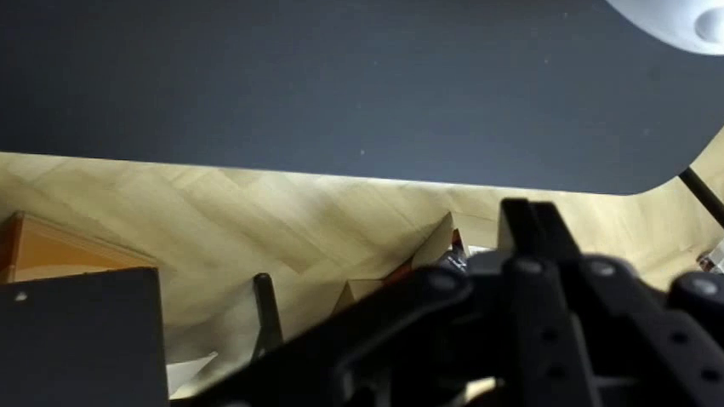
depth reading for pixel x=201, y=238 (centimetres) ... 148.2
pixel x=424, y=278 camera distance (centimetres) ... 12.0
pixel x=535, y=354 depth value (centimetres) ... 9.2
lens-to-pixel x=494, y=80 distance (centimetres) ... 39.8
distance from pixel x=494, y=80 to pixel x=201, y=238 (centimetres) ... 118.6
pixel x=273, y=303–pixel x=162, y=266 distance (centimetres) ... 28.5
